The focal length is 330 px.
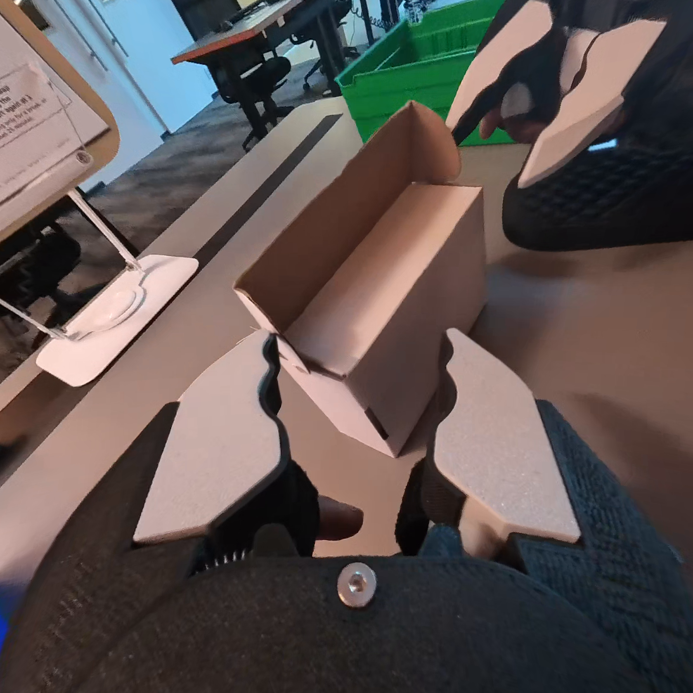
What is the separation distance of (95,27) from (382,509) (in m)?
5.522

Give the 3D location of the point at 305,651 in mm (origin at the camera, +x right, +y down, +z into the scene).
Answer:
(-5, 40, 42)

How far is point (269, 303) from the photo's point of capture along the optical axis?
6.39 inches

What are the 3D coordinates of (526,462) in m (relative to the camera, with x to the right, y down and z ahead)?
(0.039, 0.025, 0.070)

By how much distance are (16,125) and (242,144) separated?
3.365 m

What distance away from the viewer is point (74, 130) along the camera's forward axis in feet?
1.300

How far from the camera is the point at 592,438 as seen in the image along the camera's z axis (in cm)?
19.1

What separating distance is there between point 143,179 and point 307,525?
4449 millimetres

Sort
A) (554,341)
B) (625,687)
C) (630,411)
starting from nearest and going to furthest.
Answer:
(625,687)
(630,411)
(554,341)

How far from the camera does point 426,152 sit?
20.4 cm

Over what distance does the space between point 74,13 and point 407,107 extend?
535.7cm

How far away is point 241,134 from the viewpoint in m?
3.441

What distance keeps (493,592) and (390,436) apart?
0.163 m

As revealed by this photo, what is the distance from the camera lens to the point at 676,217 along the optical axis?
0.244m

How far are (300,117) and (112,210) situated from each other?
3467mm

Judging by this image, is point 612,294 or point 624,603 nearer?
point 624,603

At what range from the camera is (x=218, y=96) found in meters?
4.888

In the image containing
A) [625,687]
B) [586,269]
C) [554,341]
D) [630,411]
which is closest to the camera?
[625,687]

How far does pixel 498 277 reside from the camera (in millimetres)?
291

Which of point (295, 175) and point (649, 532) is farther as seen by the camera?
point (295, 175)

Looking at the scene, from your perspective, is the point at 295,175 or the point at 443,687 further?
the point at 295,175

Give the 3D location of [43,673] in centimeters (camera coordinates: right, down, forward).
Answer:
(-4.0, 4.4, 4.5)

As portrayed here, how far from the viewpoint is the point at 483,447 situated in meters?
0.074
